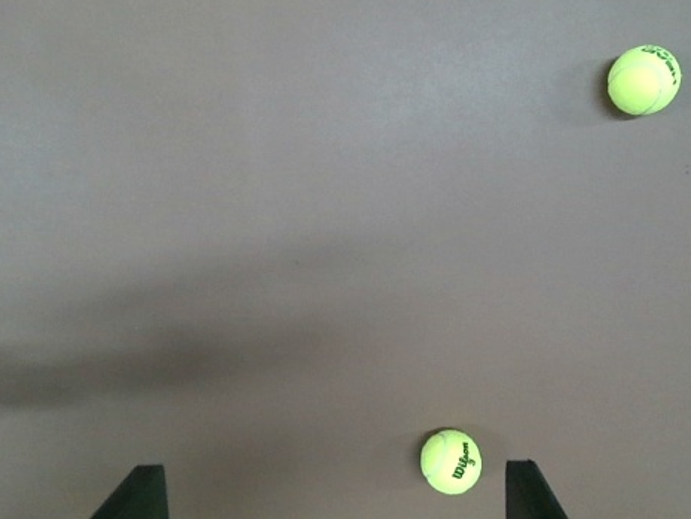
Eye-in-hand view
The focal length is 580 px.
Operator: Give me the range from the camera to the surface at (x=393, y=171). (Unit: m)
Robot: Around 0.621 m
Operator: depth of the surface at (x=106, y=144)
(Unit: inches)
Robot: Around 24.8 in
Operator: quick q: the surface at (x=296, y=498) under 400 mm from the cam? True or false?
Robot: False
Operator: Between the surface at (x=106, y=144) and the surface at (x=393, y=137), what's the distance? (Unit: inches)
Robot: Around 12.1 in
